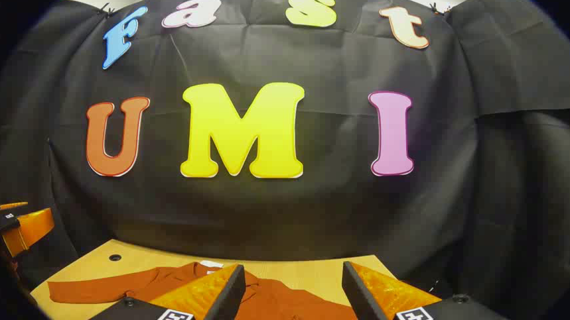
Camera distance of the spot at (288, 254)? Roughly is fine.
about 66 cm
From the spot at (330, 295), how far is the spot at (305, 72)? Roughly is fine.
about 75 cm
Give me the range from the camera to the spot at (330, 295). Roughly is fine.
about 46 cm
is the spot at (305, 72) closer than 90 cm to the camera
yes
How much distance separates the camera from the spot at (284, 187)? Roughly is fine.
about 61 cm
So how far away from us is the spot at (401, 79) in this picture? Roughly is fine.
about 64 cm
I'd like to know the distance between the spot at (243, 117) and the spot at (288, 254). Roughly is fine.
about 53 cm
